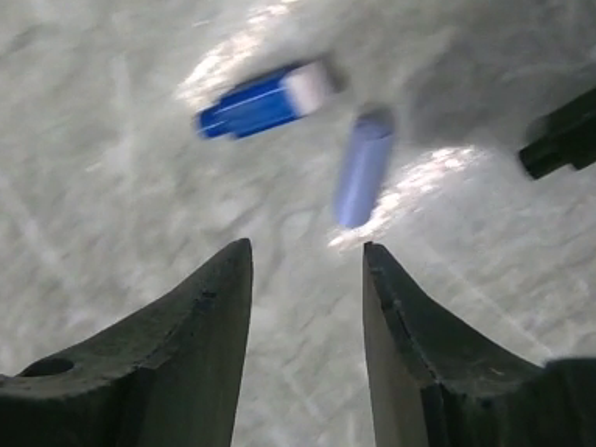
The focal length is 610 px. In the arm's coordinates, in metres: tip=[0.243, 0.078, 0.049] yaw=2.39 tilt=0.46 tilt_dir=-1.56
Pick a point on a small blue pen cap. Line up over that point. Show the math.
Small blue pen cap: pixel (371, 140)
Where the gripper would land: (348, 189)
Gap right in the picture: about 0.006 m
Gap up in the picture: about 0.017 m
Picture right, in the arm's axes = (cos(yaw), sin(yaw)) = (cos(2.39), sin(2.39)) = (-0.731, 0.683)
Picture up, in the arm's axes = (-sin(yaw), cos(yaw)) = (-0.683, -0.731)
Move = gap right * picture right + gap up * picture up = 0.006 * (-0.731, 0.683) + 0.017 * (-0.683, -0.731) = (-0.016, -0.008) m
New position = tip + move = (0.243, 0.078) + (-0.016, -0.008) = (0.227, 0.070) m
Distance to move = sqrt((-0.016)^2 + (-0.008)^2) = 0.018 m
Lined up already (within 0.02 m)? 0.018 < 0.02, so yes
